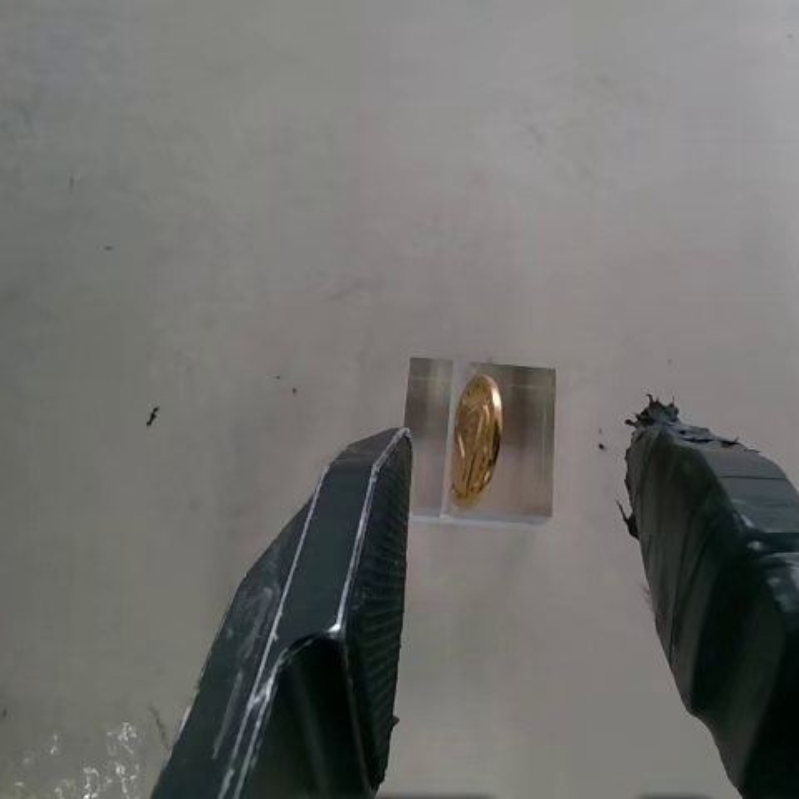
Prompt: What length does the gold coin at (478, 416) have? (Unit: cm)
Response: Approximately 2.7 centimetres

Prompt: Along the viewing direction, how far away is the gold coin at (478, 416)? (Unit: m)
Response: Approximately 0.133 metres

